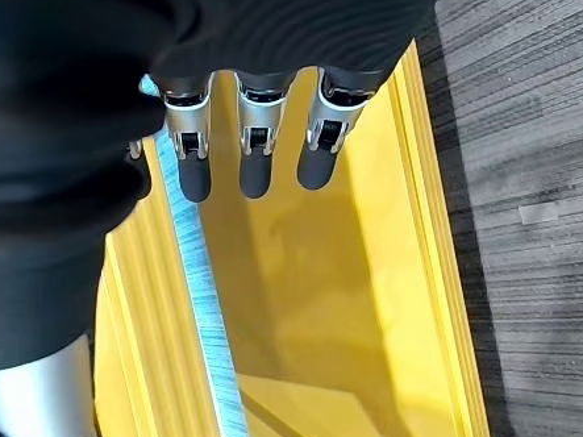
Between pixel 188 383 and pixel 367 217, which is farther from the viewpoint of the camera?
pixel 367 217

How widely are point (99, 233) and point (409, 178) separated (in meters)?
0.405

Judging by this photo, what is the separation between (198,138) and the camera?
14.8 cm

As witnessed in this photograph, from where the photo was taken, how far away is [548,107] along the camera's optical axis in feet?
1.644

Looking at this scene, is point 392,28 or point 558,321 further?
point 558,321

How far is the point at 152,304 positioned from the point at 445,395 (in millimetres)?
346

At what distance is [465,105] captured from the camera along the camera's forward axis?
55.3 centimetres

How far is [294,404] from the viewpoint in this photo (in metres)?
0.599

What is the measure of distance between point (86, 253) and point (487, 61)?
56.9 cm

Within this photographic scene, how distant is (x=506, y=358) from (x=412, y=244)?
0.245 m

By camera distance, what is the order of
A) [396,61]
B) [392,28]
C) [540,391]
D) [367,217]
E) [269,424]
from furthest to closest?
[269,424], [540,391], [367,217], [396,61], [392,28]

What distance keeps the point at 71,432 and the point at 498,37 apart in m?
0.581

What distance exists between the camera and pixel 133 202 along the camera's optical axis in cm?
6.5

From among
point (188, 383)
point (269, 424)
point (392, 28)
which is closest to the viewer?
point (392, 28)

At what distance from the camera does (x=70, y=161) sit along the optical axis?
2.00 inches

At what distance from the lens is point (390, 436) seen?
0.491 m

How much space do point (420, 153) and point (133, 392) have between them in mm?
340

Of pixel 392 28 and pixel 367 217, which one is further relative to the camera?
pixel 367 217

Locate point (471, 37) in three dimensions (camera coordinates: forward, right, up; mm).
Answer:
(541, 209, 211)

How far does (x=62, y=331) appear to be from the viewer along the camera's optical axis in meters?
0.062

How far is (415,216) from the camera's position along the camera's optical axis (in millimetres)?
434

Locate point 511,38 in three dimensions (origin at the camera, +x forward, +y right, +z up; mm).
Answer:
(516, 241, 198)

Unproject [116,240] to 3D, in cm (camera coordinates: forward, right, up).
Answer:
(21.8, -9.6, -1.2)
